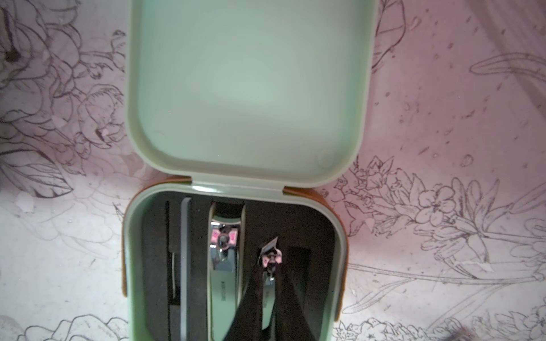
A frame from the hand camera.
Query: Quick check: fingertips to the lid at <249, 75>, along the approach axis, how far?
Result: Around 1.6 in to go.
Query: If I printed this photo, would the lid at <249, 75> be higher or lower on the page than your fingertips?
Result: In the photo, the lid at <249, 75> appears higher than the fingertips.
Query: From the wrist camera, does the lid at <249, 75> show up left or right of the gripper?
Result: Should be left.
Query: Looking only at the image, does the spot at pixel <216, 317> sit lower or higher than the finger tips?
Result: The spot at pixel <216, 317> is lower in the image.
